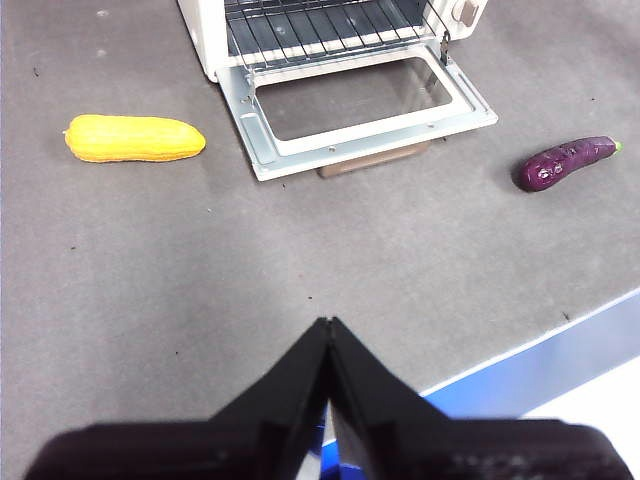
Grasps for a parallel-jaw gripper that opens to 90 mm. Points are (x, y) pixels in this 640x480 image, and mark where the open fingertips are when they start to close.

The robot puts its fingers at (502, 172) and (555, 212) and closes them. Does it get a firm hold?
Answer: No

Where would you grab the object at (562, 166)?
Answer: [[544, 144], [582, 185]]

